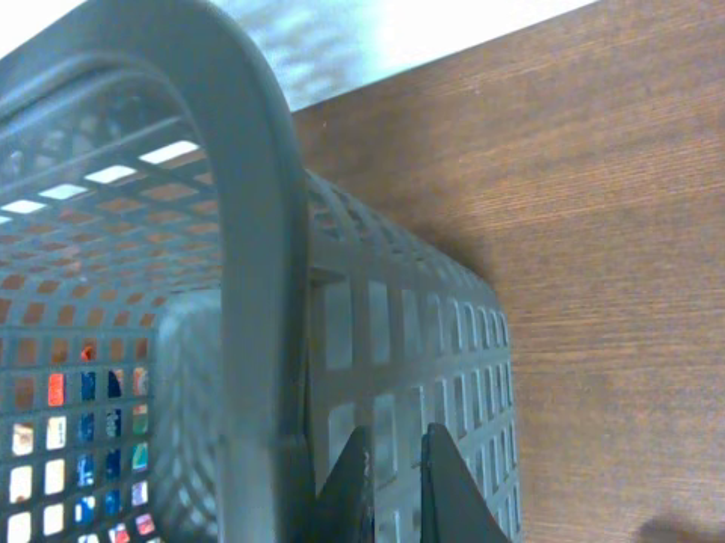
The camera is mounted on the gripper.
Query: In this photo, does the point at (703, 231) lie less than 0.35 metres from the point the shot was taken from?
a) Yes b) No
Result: a
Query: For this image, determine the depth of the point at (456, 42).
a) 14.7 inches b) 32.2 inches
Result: a
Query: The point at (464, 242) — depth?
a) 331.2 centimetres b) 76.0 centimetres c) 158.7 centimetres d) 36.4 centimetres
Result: d
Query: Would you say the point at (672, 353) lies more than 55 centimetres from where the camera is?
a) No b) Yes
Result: a
